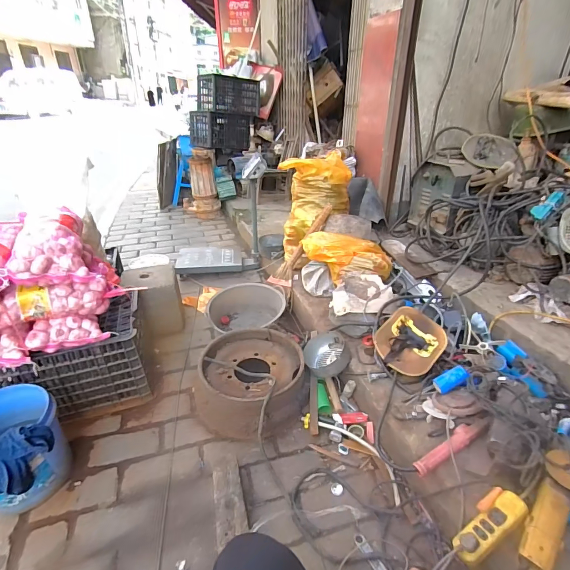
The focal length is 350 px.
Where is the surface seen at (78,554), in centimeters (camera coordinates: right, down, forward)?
(-55.5, 72.4, 94.2)

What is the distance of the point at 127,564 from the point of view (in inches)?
36.43

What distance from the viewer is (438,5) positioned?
170.8cm

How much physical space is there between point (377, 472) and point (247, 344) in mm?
691

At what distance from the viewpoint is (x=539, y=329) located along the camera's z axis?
1263 millimetres

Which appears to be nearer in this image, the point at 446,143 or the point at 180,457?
the point at 180,457

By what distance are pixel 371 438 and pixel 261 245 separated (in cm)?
138.1

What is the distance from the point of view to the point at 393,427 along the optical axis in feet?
3.69

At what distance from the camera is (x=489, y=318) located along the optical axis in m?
1.34

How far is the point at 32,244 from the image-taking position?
1075 mm

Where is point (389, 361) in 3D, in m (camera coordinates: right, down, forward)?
(0.358, 0.262, 1.205)

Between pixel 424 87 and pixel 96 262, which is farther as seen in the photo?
pixel 424 87

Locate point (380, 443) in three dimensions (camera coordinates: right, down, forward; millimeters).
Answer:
(314, 524, 1157)

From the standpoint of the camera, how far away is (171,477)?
111.2 centimetres

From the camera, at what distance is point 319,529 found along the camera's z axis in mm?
981

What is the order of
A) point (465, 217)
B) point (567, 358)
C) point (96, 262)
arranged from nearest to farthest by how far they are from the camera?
1. point (567, 358)
2. point (96, 262)
3. point (465, 217)

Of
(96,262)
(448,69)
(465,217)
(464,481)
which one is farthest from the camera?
(448,69)

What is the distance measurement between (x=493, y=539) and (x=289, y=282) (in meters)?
1.32

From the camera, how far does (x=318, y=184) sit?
6.075 ft

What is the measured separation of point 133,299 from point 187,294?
2.136 ft

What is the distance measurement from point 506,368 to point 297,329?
945 millimetres

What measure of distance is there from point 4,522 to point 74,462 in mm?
209
